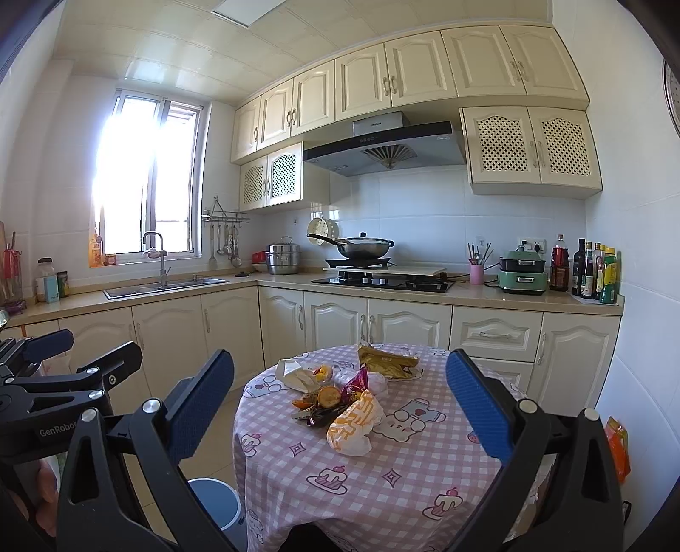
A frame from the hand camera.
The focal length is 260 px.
Using depth, how far is the spot at (335, 296) from the spot at (494, 259) (meters)?

Roughly 0.98 m.

Let me check the distance from the spot at (494, 274) to the spot at (512, 249). Measure in meters.

Roughly 0.20 m.

Estimate depth: the spot at (512, 249). Measure in meters.

Roughly 1.32 m.

How far does the camera sit from the spot at (219, 264) (meters)?

Roughly 2.04 m.

Could you figure out which of the spot at (250, 112) and the spot at (494, 259) is farther away?

The spot at (250, 112).

Between the spot at (335, 296) and the spot at (127, 358), which is nearer the lens?

The spot at (127, 358).

